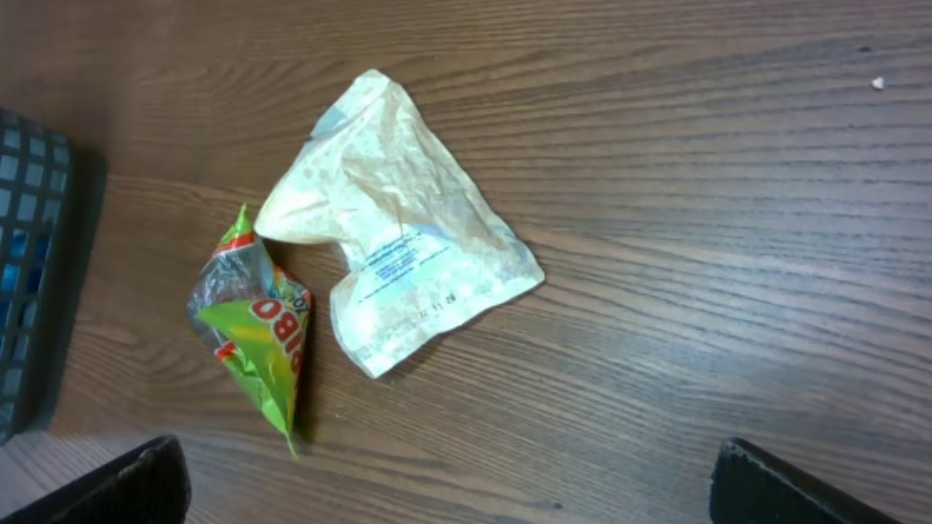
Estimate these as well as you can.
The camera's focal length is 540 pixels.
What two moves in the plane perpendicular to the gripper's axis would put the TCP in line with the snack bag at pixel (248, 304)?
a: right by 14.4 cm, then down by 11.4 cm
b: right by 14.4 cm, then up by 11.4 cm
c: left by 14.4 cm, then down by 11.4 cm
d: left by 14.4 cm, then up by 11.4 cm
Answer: c
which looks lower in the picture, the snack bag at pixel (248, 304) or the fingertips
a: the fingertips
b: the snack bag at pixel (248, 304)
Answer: a
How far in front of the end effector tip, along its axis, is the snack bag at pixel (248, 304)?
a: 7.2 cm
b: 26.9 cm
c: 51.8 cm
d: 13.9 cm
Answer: b
